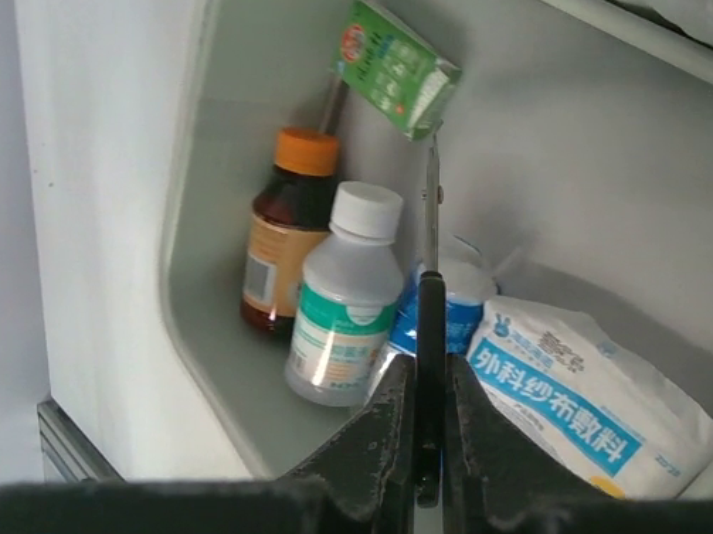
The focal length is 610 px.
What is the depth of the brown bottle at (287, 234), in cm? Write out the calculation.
Physical size: about 10.1 cm
Edge pixels: (272, 332), (304, 129)
Apparent size = sqrt((304 - 272)^2 + (332 - 129)^2) = 206 px
Depth = focal length * physical size / apparent size = 610 * 10.1 / 206 = 29.9 cm
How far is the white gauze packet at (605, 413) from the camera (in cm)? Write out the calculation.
Physical size: about 8.9 cm
Edge pixels: (483, 317), (689, 479)
Apparent size = sqrt((689 - 483)^2 + (479 - 317)^2) = 262 px
Depth = focal length * physical size / apparent size = 610 * 8.9 / 262 = 20.7 cm
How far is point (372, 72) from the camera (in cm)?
25.3
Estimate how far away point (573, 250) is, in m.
0.224
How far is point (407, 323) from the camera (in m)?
0.242
